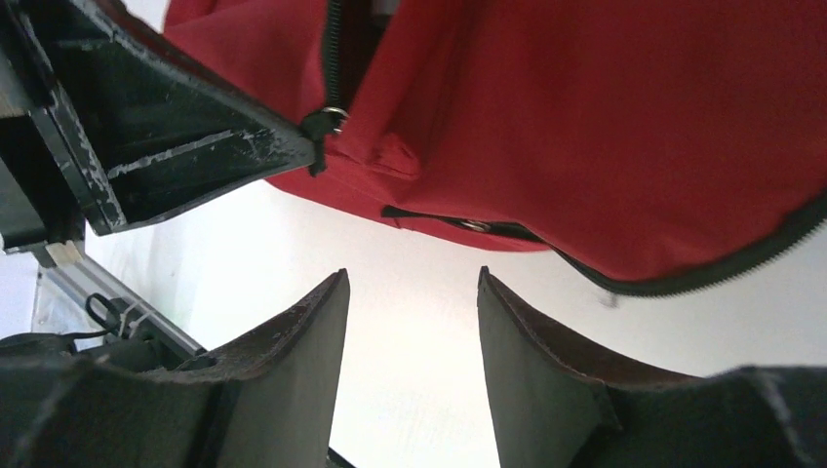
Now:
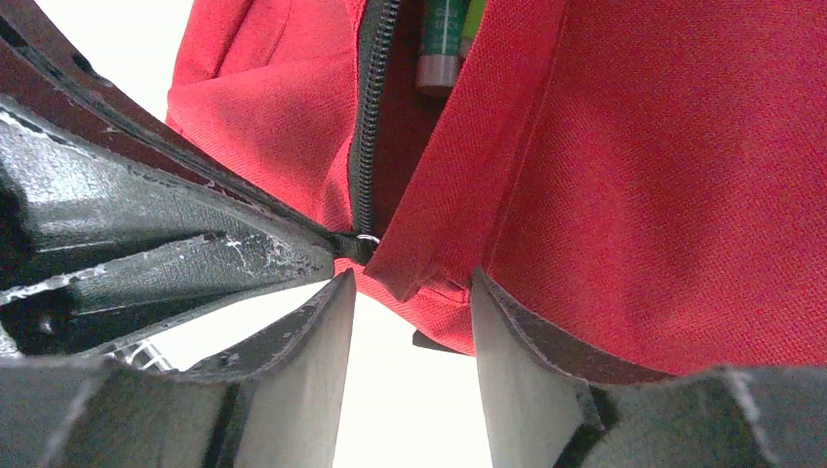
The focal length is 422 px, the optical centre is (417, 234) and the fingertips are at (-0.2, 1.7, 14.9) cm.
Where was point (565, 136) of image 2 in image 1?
[489, 24]
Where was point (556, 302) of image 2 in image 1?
[480, 157]
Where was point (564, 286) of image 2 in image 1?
[484, 144]
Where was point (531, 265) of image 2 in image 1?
[463, 130]
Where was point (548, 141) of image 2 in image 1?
[477, 29]
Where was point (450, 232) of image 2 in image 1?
[401, 106]
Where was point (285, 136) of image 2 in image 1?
[266, 55]
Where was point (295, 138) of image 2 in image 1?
[275, 56]
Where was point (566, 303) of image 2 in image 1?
[486, 157]
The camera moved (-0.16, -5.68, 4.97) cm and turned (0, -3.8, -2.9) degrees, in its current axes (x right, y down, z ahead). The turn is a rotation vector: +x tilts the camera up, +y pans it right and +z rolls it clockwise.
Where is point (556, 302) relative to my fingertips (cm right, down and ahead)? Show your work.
In image 1: (480, 157)
Lens distortion: small
Without the rotation = (480, 157) rotated by (0, 3.8, 2.9) degrees = (513, 160)
Parallax in y = 160 - 302 = -142 px
Pixels from centre = 160 - 234 = -74 px
Depth = (focal length * move down - pixels from centre * move ahead) / parallax = (422 * (-5.68) - (-74) * 4.97) / (-142) = (-2396.96 - (-367.78)) / (-142) = -2029.18 / (-142) = 14.3 cm
Right of the camera = (x - centre x) * depth / focal length = (556 - 417) * 14.3 / 422 = 4.7 cm
Down from the camera = (y - centre y) * depth / focal length = (302 - 234) * 14.3 / 422 = 2.3 cm
Offset = (right, down, depth) - fingertips = (4.7, 2.3, 14.3) - (-0.2, 1.7, 14.9) = (4.9, 0.6, -0.6) cm
Between the fingers? maybe
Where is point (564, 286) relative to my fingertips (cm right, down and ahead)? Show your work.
In image 1: (484, 144)
Lens distortion: small
Without the rotation = (484, 144) rotated by (0, 3.8, 2.9) degrees = (518, 147)
Parallax in y = 147 - 286 = -139 px
Pixels from centre = 147 - 234 = -87 px
Depth = (focal length * move down - pixels from centre * move ahead) / parallax = (422 * (-5.68) - (-87) * 4.97) / (-139) = (-2396.96 - (-432.39)) / (-139) = -1964.57 / (-139) = 14.1 cm
Right of the camera = (x - centre x) * depth / focal length = (564 - 417) * 14.1 / 422 = 4.9 cm
Down from the camera = (y - centre y) * depth / focal length = (286 - 234) * 14.1 / 422 = 1.7 cm
Offset = (right, down, depth) - fingertips = (4.9, 1.7, 14.1) - (-0.2, 1.7, 14.9) = (5.1, 0.0, -0.8) cm
Between the fingers? no
